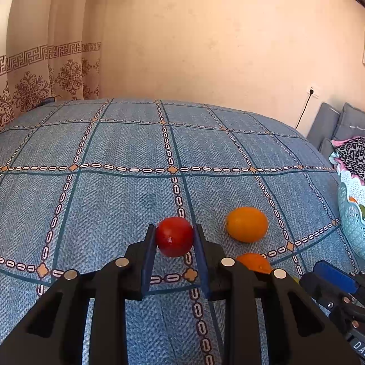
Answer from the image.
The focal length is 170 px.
lens-to-spot at pixel (138,107) distance = 13.7 in
d(the red tomato at pixel (174,237), the orange fruit at pixel (246,224)) = 3.0 in
farther target (the red tomato at pixel (174,237), the blue checked tablecloth at pixel (121,196)) = the blue checked tablecloth
depth reading for the orange fruit at pixel (246,224) = 5.8 in
the spot at pixel (240,137) camera depth = 12.8 in
range to the spot at pixel (122,44) = 27.0 in
closer: the spot at pixel (315,164) or the spot at pixel (164,94) = the spot at pixel (315,164)
more remote of the spot at pixel (92,147) and the spot at pixel (294,135) = the spot at pixel (294,135)
